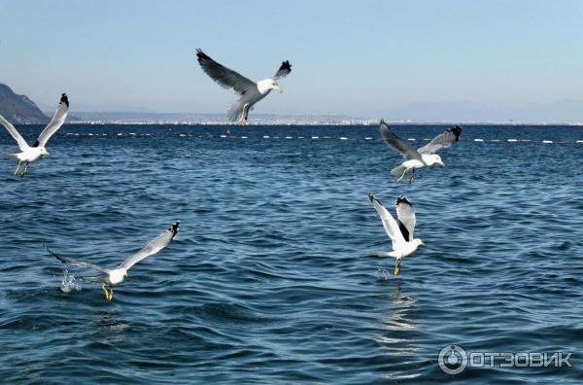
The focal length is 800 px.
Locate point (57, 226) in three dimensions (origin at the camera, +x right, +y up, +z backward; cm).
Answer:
(-717, -103, -2456)

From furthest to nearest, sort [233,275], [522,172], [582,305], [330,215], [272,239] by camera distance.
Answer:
[522,172] > [330,215] > [272,239] > [233,275] > [582,305]

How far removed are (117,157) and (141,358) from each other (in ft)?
177

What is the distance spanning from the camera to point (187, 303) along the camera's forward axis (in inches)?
572

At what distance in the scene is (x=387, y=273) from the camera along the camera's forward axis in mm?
17047

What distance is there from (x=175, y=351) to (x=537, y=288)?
751 cm

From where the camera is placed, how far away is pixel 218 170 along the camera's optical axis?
48.9 meters

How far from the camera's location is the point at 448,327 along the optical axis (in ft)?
42.3

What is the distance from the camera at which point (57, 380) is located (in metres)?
10.8

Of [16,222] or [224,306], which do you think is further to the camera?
[16,222]

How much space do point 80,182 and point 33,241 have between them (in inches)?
740

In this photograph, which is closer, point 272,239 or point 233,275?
point 233,275

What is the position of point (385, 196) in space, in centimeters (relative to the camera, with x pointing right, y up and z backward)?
(390, -18, -3328)

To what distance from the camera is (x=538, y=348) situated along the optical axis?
11.8m

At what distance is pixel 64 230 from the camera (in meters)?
23.6

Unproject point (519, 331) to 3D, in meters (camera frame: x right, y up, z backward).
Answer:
(3.58, -2.17, -12.58)

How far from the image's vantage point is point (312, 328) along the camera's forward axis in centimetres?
1284

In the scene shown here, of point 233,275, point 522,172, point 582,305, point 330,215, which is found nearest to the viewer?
point 582,305

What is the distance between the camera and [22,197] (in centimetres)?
3222

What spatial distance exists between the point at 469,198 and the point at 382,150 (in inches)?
1798

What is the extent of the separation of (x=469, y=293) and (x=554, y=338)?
318 cm

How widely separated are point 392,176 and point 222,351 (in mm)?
33233

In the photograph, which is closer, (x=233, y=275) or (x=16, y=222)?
(x=233, y=275)
